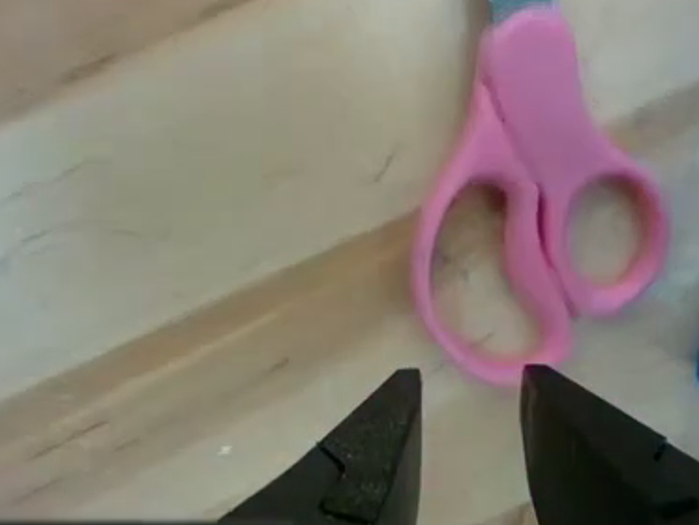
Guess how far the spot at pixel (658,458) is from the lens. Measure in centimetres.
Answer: ~6.6 cm
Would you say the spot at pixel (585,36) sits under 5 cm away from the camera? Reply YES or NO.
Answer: NO
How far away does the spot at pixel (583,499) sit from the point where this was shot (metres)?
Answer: ~0.072 m
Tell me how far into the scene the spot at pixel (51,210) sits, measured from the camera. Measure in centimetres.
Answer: ~11.5 cm
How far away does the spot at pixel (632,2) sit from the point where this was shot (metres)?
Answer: ~0.110 m
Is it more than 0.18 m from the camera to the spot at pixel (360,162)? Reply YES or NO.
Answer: NO
